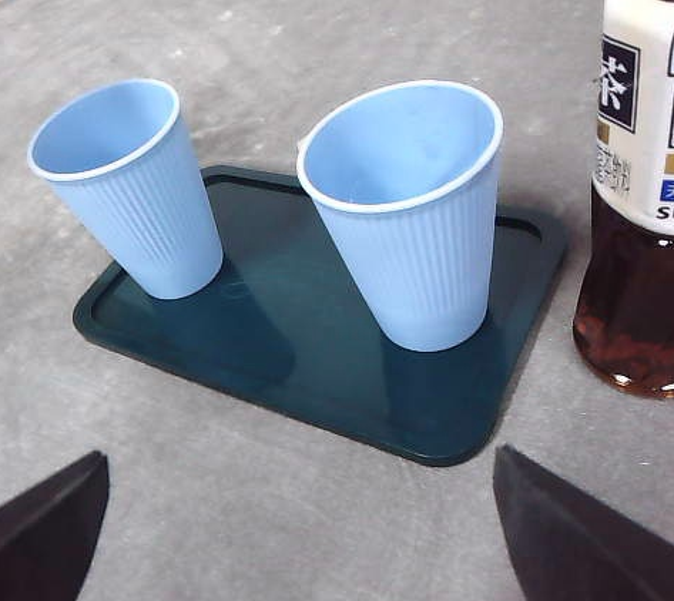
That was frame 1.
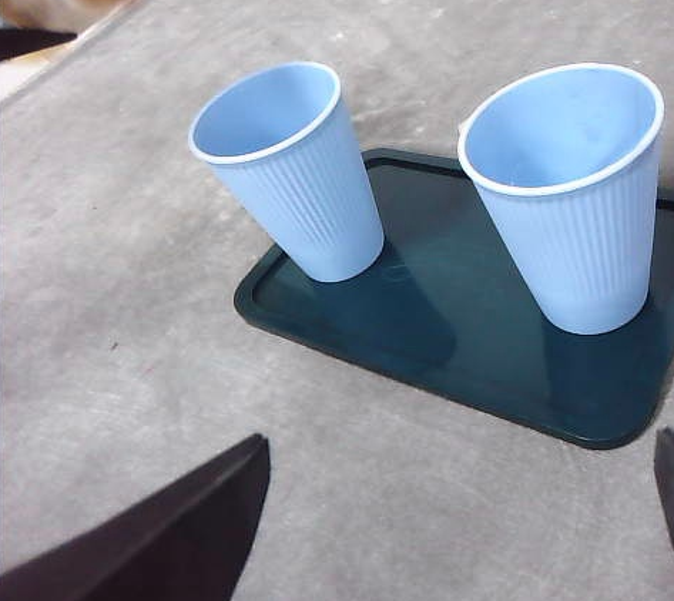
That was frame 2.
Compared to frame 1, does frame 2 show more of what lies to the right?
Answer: no
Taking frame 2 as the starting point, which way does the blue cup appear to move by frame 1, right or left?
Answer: left
